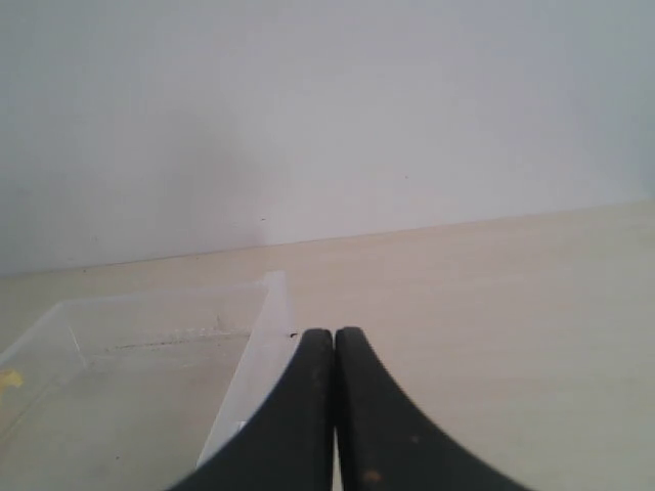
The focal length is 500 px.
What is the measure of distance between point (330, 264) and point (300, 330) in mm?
147

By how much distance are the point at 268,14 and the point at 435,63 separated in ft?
0.69

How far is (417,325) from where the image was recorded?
501mm

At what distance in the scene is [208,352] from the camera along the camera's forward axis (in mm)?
507

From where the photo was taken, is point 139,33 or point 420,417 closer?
point 420,417

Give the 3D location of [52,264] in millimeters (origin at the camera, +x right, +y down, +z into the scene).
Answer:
(-413, 59, 771)

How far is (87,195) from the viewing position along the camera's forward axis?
71.8 centimetres

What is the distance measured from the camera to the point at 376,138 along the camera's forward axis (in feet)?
2.19

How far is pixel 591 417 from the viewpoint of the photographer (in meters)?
0.37

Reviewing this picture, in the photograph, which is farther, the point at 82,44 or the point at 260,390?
the point at 82,44

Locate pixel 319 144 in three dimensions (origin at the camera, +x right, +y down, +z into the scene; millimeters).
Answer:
(-8, -108, 674)

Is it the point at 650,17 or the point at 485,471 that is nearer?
the point at 485,471

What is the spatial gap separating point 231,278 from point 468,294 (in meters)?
0.30

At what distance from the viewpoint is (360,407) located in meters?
0.08

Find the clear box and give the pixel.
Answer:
(257, 349)

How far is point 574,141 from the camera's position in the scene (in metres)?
0.66

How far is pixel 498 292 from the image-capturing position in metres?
0.54

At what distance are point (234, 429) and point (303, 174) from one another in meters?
0.40
